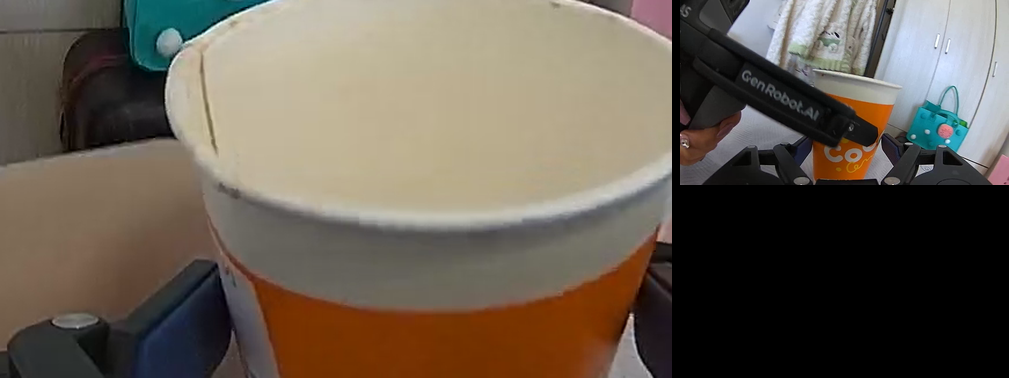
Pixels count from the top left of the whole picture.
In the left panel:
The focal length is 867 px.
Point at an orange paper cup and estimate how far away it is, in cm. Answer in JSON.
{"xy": [438, 288], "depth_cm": 10.1}
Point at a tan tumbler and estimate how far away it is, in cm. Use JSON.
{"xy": [32, 253], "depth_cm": 17.8}
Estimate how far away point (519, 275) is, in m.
0.101
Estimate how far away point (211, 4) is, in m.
0.765
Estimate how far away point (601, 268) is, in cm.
10.8
